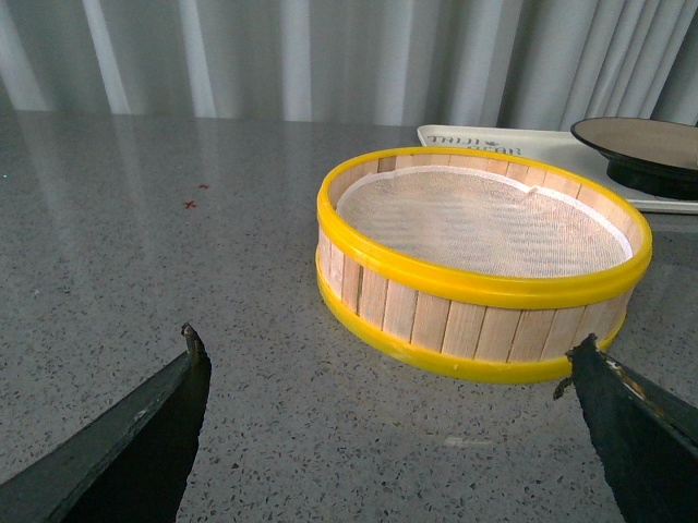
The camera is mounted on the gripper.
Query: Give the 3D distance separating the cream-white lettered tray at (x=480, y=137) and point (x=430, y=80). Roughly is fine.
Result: 12 cm
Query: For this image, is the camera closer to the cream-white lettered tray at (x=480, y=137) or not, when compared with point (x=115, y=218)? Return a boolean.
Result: false
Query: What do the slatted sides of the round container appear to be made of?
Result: Wood or bamboo
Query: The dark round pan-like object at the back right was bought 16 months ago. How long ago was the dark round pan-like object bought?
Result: 16 months ago
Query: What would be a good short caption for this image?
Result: A robot gripper faces a yellow-rimmed round basket on a speckled grey tabletop.
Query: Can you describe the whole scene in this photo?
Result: A round, open container with yellow rims and pale slatted sides sits on a speckled grey surface. Behind it on the right, a dark round pan-like object rests on a pale tray with lettering, and a grey pleated curtain hangs across the back. Two dark gripper fingers reach in from the lower corners.
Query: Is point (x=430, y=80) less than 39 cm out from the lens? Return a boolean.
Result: false
